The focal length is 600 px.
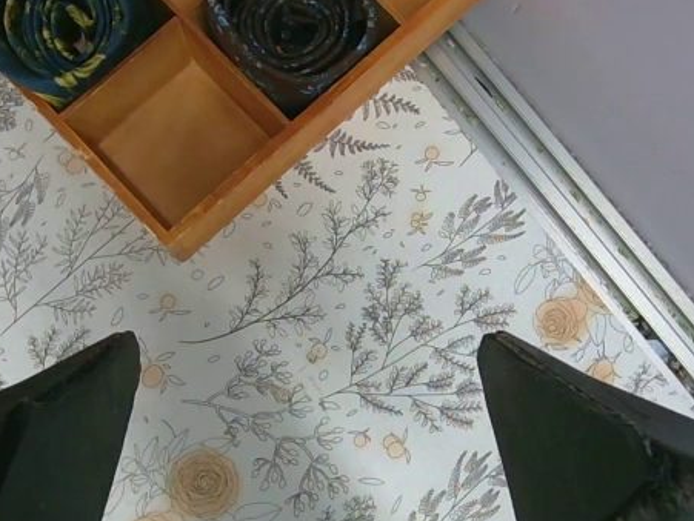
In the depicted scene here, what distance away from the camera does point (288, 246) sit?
347 mm

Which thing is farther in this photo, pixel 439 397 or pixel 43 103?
pixel 439 397

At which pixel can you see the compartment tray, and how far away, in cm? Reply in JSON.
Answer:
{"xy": [183, 128], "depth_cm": 34.8}

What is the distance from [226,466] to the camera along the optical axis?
0.325m

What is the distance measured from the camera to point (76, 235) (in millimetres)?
336

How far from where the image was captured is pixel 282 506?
32.4 cm

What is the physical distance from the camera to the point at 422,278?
35.2cm

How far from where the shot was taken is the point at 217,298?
1.111ft

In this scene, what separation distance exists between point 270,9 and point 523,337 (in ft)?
0.756

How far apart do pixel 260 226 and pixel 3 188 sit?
0.151 m

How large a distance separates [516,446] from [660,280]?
30.4 centimetres

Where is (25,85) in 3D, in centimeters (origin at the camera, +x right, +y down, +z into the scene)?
(-15.9, -8.7, 28.8)

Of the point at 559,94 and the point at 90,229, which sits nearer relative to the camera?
the point at 90,229

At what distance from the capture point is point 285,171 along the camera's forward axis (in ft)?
1.151

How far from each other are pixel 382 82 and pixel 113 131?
159mm

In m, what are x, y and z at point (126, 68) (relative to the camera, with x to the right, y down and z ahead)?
(-0.114, -0.100, 0.307)

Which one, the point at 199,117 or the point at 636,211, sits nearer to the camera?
the point at 199,117

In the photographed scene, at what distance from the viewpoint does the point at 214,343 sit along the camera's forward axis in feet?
1.098
